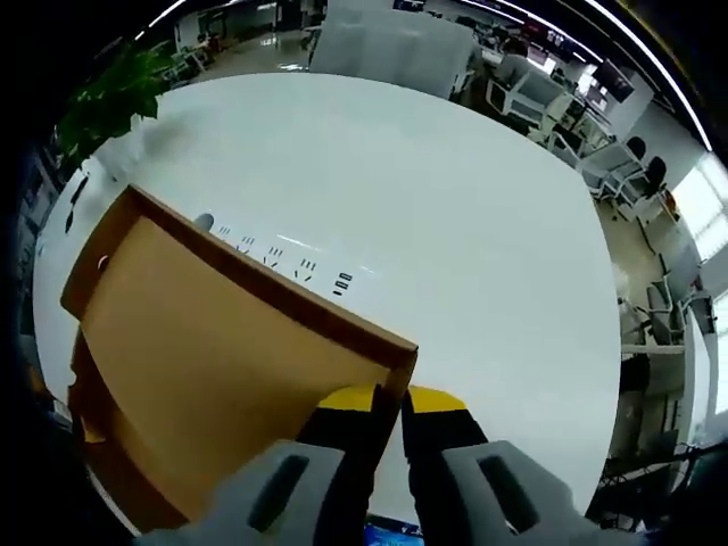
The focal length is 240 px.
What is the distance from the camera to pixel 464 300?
26.1 centimetres

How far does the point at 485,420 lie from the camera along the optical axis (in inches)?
8.06

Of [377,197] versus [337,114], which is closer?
[377,197]

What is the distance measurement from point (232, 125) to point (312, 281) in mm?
424

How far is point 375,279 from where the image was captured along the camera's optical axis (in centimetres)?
25.7

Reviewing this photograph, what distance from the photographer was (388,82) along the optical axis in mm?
545

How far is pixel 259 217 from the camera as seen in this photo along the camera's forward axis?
0.27 metres

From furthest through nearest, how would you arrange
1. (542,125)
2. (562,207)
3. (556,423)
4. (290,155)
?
(542,125)
(562,207)
(290,155)
(556,423)

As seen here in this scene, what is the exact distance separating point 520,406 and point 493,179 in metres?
0.36

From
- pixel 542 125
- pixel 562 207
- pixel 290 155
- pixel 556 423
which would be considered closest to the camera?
pixel 556 423

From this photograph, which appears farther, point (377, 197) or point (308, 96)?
point (308, 96)

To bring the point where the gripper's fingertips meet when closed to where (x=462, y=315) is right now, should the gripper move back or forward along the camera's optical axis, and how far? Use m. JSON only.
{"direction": "forward", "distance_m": 0.125}

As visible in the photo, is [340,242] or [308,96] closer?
[340,242]

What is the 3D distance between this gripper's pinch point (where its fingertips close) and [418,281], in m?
0.15

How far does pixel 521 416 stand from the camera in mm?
208

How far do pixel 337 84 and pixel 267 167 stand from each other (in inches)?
15.27

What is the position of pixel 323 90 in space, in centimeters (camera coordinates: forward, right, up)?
(45.2, -14.5, 46.9)

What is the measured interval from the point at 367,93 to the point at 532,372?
2.125 ft

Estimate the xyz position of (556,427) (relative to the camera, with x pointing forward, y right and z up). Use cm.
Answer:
(20.3, 22.9, -19.5)

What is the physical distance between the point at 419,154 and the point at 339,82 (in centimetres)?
39.1

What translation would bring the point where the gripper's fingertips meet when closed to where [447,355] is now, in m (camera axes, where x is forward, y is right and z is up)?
(0.104, 0.057, -0.025)

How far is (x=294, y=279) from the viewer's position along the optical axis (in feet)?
0.80

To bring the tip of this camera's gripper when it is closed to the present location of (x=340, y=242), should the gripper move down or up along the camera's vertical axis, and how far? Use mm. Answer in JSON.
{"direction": "up", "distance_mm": 95}

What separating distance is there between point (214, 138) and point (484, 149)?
1.832 ft

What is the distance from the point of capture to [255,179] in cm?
29.7

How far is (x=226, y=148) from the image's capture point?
325 mm

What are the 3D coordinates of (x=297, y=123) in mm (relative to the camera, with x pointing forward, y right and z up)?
(370, -161, 296)
